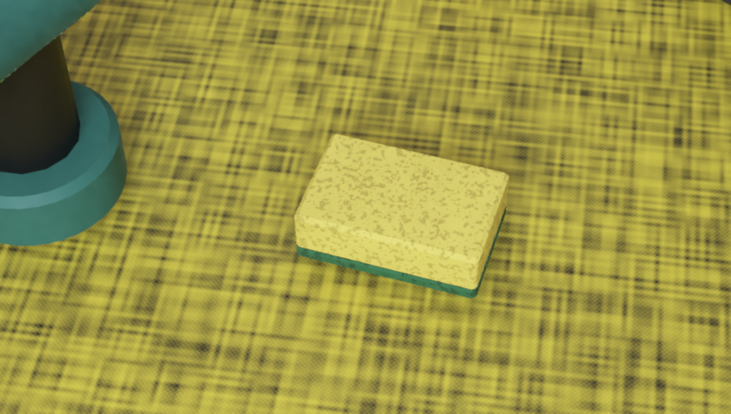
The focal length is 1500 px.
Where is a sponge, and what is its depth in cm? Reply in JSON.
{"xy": [402, 215], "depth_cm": 69.0}
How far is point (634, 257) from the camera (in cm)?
70.8
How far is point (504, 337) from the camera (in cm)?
67.9
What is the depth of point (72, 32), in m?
0.81
